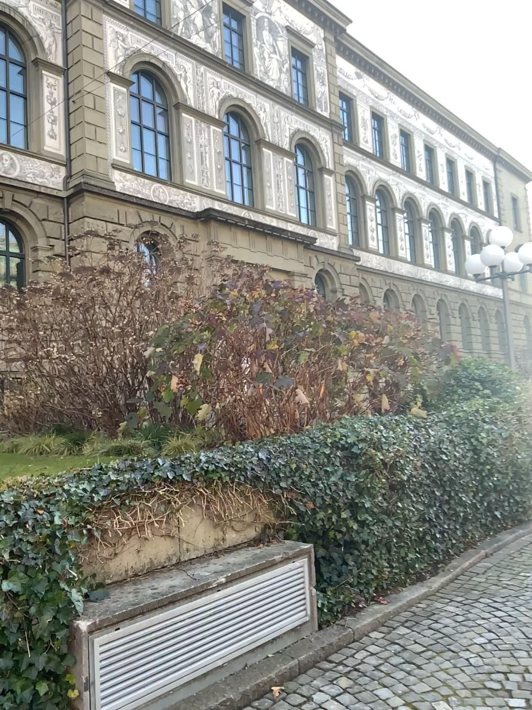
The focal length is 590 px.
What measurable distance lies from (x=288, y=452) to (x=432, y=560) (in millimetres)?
1700

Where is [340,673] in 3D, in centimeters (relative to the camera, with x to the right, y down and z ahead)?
(43, 183, 332)

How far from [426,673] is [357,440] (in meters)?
1.87

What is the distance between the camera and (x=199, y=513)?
372 centimetres

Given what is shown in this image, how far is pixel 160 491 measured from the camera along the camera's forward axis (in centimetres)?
348

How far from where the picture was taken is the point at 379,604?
4246 mm

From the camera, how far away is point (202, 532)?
3.73m

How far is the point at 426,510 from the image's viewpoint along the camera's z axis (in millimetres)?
4961

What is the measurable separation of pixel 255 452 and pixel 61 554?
170cm

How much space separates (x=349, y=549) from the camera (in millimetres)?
4469

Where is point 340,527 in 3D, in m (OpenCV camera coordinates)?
(0.57, 1.34, 4.39)

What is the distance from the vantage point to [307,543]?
13.8 feet

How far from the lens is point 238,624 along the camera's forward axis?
11.1 feet

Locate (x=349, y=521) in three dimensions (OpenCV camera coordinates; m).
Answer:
(0.63, 1.29, 4.39)

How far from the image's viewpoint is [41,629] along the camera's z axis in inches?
101

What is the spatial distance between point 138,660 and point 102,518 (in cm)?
72
